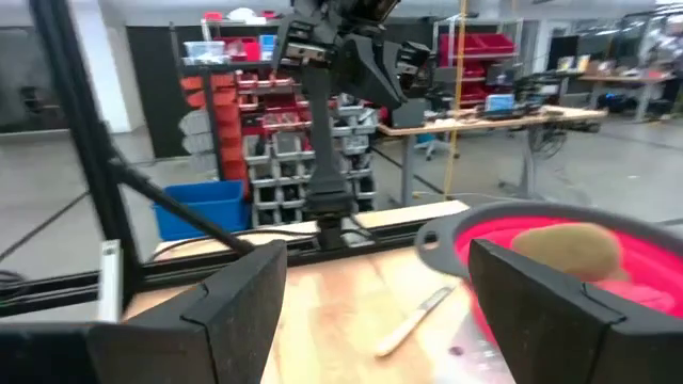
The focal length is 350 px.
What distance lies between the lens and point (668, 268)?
28.0 centimetres

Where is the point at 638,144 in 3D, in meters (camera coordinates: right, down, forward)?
(3.906, -0.648, 4.488)

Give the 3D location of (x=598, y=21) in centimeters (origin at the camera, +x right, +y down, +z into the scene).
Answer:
(358.0, -241.2, 476.8)

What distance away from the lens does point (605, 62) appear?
4.88 m

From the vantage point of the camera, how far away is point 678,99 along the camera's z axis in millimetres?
4774

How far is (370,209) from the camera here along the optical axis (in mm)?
2468

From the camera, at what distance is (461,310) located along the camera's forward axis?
1.717 ft

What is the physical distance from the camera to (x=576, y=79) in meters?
5.01

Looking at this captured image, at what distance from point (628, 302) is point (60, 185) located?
4.71 m

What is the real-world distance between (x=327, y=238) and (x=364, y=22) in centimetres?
41.2

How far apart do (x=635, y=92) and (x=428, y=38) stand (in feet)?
10.41

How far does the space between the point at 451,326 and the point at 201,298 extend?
0.50 metres

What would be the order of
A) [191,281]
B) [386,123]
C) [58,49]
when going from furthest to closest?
[386,123], [191,281], [58,49]

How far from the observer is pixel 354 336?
48.4 centimetres

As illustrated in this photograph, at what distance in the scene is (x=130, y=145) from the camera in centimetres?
473.8

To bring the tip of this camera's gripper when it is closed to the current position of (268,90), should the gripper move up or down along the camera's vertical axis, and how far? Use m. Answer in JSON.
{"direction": "up", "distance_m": 0.659}

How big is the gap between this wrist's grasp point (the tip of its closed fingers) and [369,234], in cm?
60.3

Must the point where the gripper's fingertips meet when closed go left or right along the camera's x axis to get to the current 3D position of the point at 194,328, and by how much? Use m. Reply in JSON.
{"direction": "left", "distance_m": 0.035}

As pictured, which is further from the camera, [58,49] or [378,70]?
[58,49]

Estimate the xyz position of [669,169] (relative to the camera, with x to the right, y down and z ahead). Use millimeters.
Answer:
(3425, -257, 3565)

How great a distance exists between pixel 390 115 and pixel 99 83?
4529mm

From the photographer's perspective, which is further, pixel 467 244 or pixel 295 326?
pixel 295 326

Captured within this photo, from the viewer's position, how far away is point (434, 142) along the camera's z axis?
4282 millimetres

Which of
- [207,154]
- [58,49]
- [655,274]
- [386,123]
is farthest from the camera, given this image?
[207,154]

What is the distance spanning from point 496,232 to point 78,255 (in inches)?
107.87

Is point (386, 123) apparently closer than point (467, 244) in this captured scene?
No

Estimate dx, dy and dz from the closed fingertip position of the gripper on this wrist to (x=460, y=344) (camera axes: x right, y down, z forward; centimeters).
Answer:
(8.9, 10.9, 18.0)
